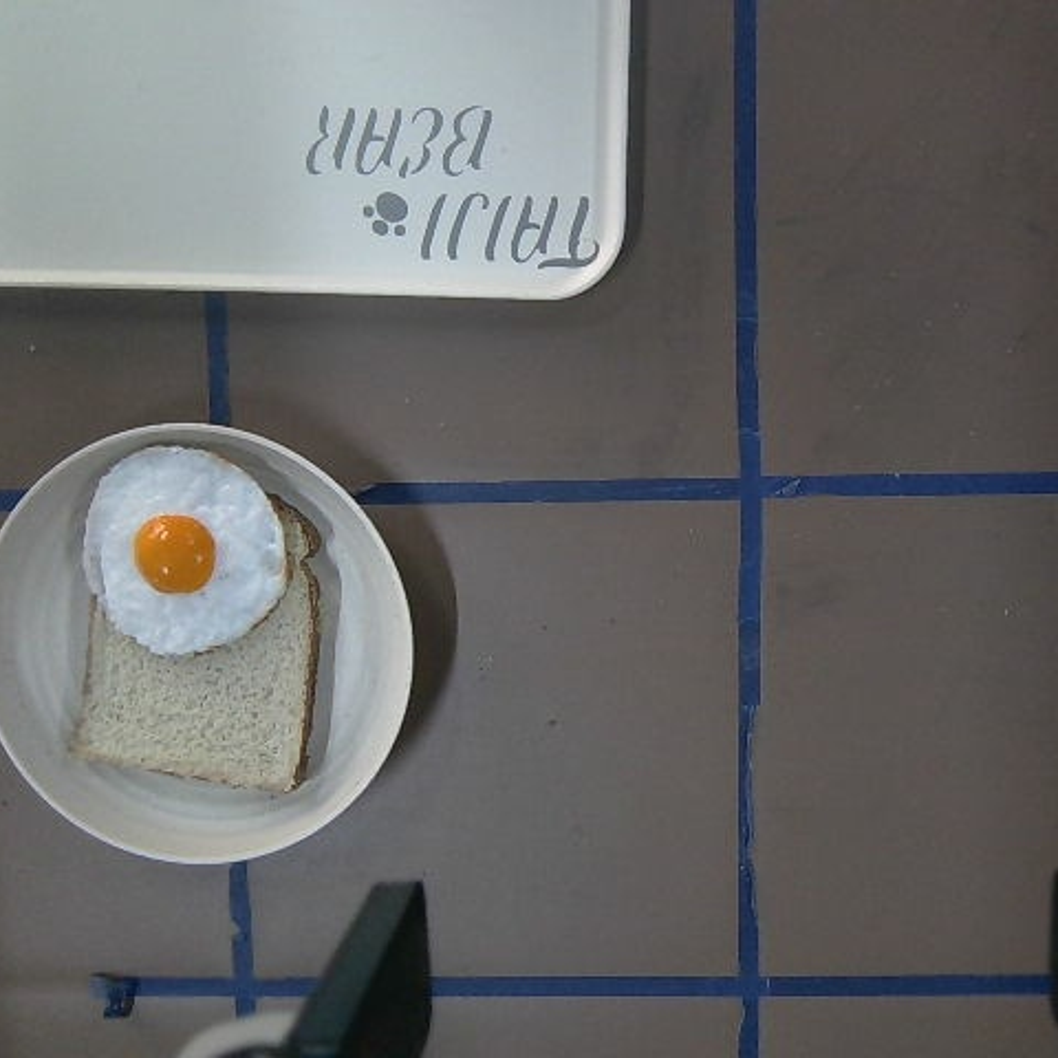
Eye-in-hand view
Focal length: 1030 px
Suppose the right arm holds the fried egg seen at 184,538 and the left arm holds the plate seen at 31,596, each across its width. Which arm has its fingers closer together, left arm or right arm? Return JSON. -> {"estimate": "right arm"}
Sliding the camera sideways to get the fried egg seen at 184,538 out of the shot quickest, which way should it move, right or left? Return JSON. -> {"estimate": "right"}
